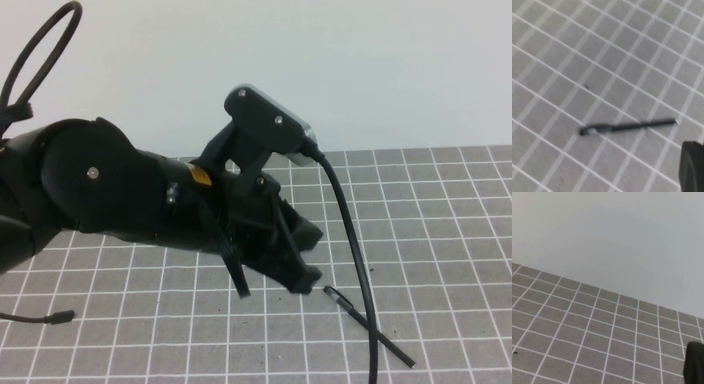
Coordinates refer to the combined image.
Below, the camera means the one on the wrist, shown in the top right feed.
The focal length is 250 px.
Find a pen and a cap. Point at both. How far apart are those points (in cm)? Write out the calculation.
Pen: pixel (631, 126), depth ≈ 35.4 cm
Cap: pixel (601, 127), depth ≈ 35.0 cm
Gap in the image plane ≈ 4.3 cm
Depth gap = 35.4 - 35.0 = 0.4 cm
Straight-line distance = √(gap in the image plane² + depth gap²) = √(4.3² + 0.4²) = 4.3 cm
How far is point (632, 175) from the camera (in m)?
0.328
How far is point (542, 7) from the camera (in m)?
0.427
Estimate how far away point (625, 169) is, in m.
0.330
